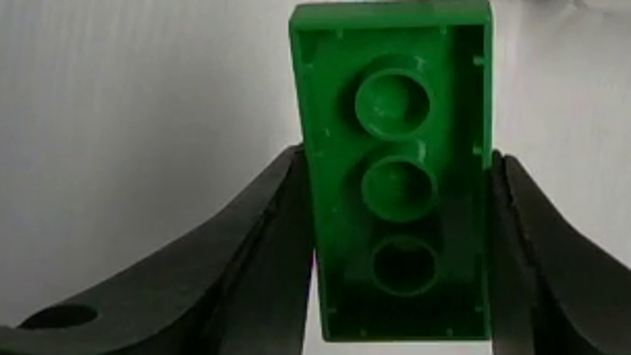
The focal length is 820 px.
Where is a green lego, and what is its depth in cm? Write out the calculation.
Position in the image: (393, 75)
Edges: (310, 170), (486, 170)
Apparent size = 486 − 310 = 176 px
Actual size ≈ 3.0 cm
Depth = focal length × actual size ÷ apparent size = 820 × 3.0 ÷ 176 = 14.0 cm
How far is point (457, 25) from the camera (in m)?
0.130
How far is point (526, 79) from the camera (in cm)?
28.7
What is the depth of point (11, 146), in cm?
24.4
